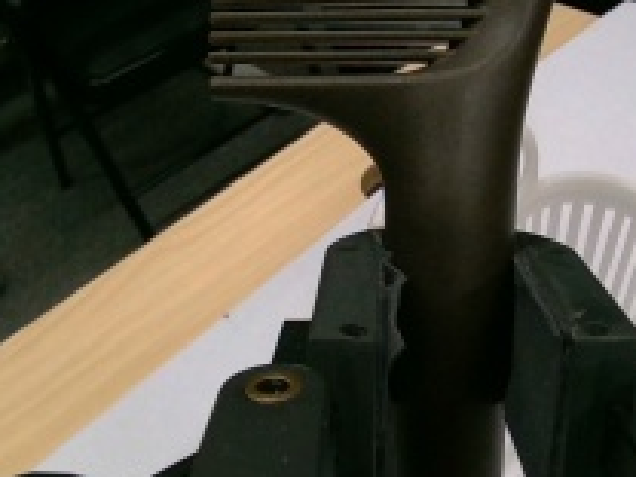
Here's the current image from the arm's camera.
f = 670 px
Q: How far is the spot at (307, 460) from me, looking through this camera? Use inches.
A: 2.5
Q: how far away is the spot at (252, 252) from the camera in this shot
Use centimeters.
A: 40.3
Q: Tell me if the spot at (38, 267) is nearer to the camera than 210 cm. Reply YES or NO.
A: YES.
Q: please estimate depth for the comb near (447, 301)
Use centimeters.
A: 9.6
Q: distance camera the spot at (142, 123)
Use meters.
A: 1.638
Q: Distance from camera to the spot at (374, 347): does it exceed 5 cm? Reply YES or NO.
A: YES.
